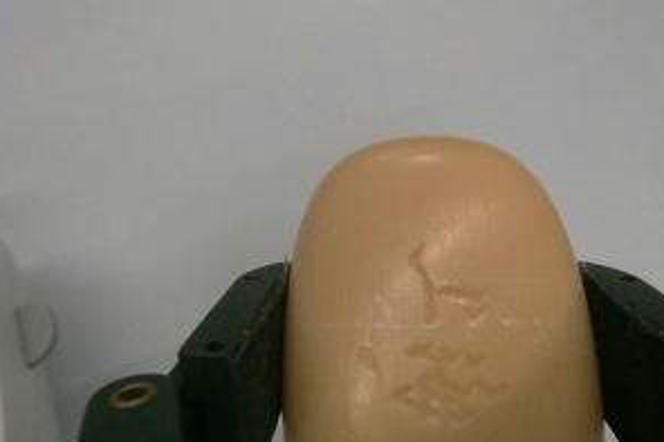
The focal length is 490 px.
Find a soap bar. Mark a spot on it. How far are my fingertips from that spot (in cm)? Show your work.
Where the fingertips would meet: at (423, 301), depth: about 11.4 cm
Soap bar: at (443, 409), depth: about 7.1 cm
Ahead = object depth - fingertip depth = 7.1 - 11.4 = -4.3 cm
Right of the fingertips: about -0.1 cm
Down from the fingertips: about 1.3 cm
Total distance = sqrt(ahead^2 + right^2 + down^2) = sqrt((-4.3)^2 + (-0.1)^2 + 1.3^2) = 4.5 cm
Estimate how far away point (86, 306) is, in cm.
18.8
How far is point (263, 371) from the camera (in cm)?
7.6
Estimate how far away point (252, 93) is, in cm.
24.8
